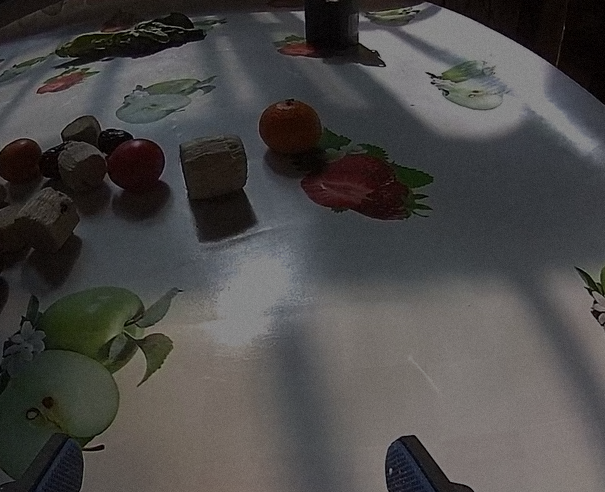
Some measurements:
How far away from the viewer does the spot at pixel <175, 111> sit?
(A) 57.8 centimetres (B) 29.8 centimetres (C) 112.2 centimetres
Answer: (B)
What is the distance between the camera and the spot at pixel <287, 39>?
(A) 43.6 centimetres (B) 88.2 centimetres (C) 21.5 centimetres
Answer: (A)
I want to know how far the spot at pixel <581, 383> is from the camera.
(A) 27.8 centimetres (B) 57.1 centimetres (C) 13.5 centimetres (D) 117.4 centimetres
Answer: (C)
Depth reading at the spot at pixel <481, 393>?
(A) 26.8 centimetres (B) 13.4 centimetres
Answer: (B)
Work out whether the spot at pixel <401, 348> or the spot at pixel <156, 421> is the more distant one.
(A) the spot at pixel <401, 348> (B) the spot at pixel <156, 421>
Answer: (A)
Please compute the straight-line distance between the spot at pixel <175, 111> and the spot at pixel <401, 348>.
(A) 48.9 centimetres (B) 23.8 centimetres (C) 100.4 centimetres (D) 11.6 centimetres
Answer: (B)
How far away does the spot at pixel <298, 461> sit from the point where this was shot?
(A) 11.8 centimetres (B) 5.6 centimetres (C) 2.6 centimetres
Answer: (A)
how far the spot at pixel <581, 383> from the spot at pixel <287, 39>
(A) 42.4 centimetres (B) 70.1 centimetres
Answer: (A)
